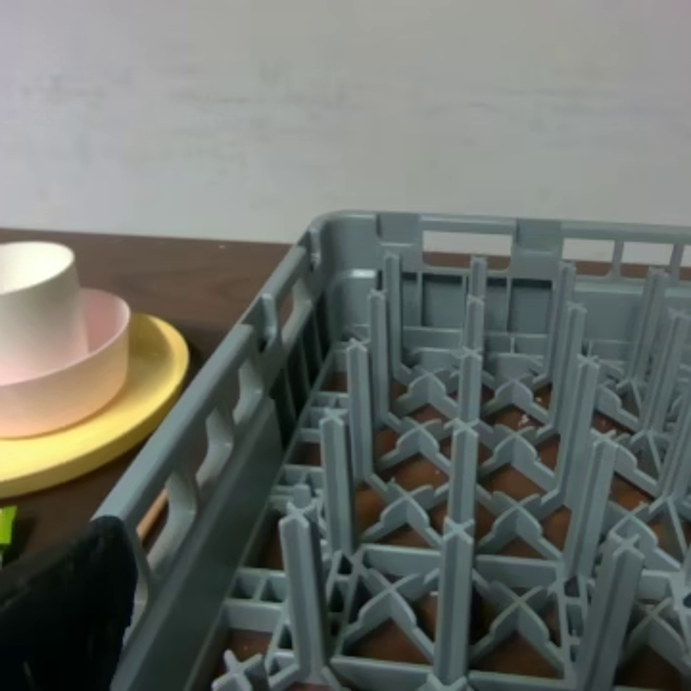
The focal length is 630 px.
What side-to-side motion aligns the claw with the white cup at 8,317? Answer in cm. 22.6 centimeters left
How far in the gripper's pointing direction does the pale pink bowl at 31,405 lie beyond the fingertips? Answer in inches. 8.7 inches
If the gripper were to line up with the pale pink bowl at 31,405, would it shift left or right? left
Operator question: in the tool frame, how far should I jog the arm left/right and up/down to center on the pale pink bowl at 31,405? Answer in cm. 22.0 centimeters left, 10.2 centimeters down
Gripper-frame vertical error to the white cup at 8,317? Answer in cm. 5.4 centimeters down
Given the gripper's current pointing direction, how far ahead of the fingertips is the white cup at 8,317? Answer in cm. 23.3 centimeters
